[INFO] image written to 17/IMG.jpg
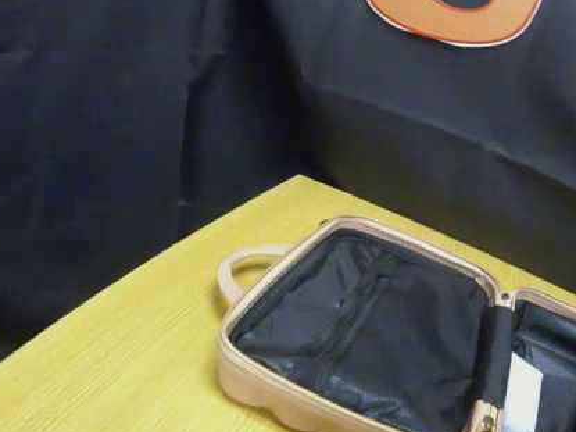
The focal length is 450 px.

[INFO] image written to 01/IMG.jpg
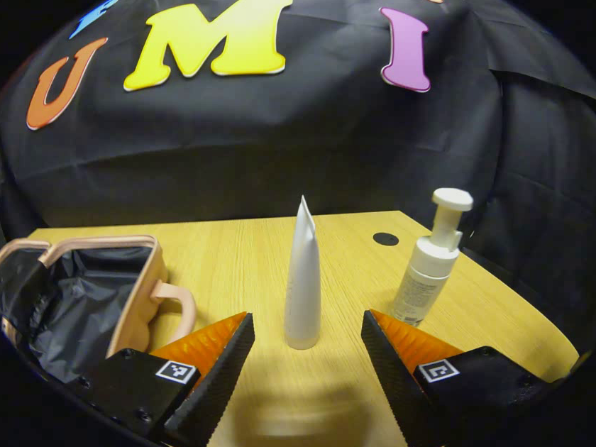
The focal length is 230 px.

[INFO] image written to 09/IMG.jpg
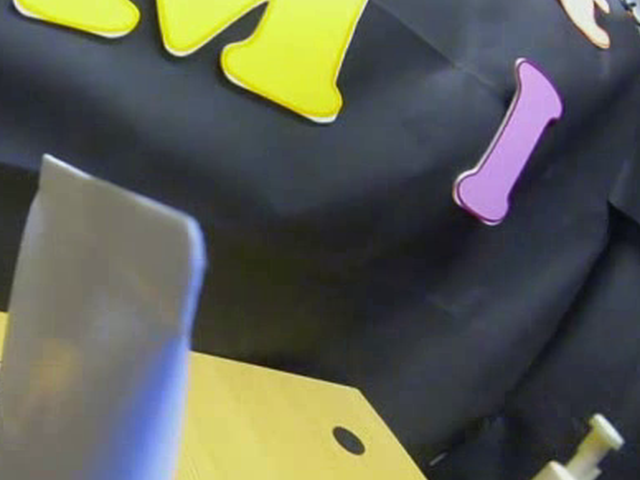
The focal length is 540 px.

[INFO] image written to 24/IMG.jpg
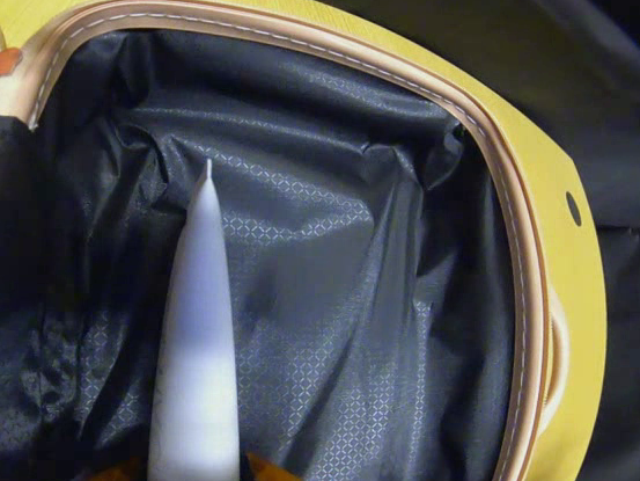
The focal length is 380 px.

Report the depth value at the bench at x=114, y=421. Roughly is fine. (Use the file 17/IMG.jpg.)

27 cm

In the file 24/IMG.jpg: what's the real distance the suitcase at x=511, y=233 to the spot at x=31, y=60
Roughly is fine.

21 cm

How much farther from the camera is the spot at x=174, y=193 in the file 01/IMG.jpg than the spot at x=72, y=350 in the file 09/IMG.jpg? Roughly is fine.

35 cm

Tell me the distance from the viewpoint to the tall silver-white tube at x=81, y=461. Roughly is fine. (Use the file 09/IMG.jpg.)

6 cm

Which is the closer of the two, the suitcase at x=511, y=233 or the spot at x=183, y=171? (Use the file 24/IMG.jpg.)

The spot at x=183, y=171

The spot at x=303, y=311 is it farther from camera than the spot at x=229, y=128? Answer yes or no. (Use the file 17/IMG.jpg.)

No

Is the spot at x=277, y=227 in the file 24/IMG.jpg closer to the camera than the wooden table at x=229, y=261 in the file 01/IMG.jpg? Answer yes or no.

Yes

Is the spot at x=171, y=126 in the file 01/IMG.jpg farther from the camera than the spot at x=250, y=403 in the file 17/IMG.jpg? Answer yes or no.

Yes

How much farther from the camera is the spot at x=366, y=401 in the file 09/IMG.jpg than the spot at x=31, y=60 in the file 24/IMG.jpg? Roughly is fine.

73 cm

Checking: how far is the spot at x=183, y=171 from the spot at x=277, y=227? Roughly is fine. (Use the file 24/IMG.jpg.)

5 cm

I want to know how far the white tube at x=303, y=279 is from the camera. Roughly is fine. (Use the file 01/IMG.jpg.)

15 cm

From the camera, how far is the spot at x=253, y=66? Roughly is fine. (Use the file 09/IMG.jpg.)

50 cm

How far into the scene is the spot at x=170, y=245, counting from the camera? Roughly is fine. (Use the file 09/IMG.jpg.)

6 cm

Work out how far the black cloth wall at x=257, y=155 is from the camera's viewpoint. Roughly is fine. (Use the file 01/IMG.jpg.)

41 cm

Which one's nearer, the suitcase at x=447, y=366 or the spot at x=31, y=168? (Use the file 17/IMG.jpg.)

The suitcase at x=447, y=366

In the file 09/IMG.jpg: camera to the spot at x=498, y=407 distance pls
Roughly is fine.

103 cm

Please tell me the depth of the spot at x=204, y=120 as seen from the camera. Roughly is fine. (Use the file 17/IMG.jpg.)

75 cm

